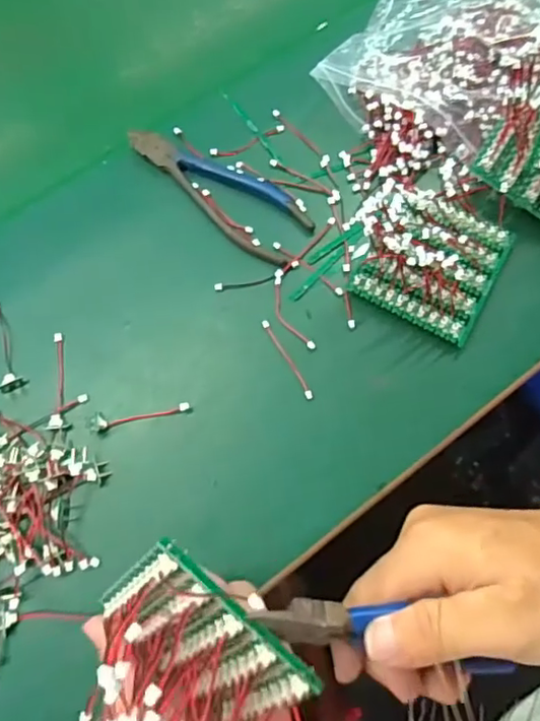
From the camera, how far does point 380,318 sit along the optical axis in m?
0.382

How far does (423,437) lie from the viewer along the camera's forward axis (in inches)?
14.32

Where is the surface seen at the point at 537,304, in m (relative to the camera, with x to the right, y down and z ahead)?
(0.174, -0.037, 0.380)

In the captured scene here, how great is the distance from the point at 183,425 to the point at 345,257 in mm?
151

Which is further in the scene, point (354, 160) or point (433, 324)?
point (354, 160)

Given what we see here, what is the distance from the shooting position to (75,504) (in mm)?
369

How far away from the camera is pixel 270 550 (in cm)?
35.1

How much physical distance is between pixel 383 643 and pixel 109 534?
179 millimetres

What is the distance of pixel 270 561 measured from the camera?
0.349 m

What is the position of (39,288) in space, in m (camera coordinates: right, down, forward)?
(-0.153, -0.048, 0.405)

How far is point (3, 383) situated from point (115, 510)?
0.106 meters

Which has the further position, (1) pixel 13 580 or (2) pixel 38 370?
(2) pixel 38 370

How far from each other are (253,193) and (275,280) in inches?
2.68

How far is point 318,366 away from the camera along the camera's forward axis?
0.376 m

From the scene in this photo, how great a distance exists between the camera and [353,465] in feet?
1.182

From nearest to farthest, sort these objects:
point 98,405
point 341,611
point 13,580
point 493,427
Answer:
point 341,611
point 13,580
point 98,405
point 493,427

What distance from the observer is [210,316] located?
0.392m

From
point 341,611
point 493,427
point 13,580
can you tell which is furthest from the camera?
point 493,427

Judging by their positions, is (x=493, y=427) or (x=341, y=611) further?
(x=493, y=427)

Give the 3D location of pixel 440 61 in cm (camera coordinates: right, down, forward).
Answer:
(12.0, -21.2, 40.4)

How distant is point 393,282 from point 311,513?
0.148 m

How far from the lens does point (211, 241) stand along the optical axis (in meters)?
0.405

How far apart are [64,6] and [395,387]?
51.5 centimetres
